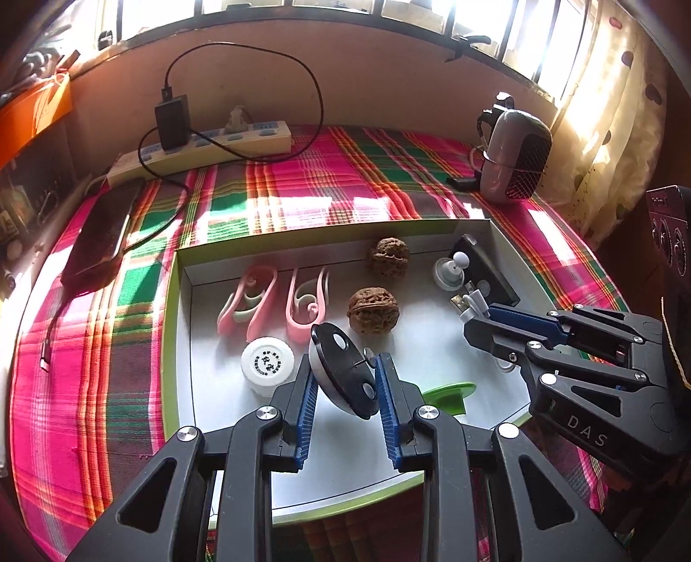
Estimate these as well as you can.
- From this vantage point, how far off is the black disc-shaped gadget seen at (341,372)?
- Its depth is about 3.9 in.
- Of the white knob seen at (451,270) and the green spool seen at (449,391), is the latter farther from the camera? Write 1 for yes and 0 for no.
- 0
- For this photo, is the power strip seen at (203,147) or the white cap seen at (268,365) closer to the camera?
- The white cap is nearer the lens.
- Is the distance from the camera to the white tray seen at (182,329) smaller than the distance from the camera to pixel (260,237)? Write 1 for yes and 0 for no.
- 1
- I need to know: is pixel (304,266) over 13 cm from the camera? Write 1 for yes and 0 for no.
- 1
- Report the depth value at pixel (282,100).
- Maybe 13.1 in.
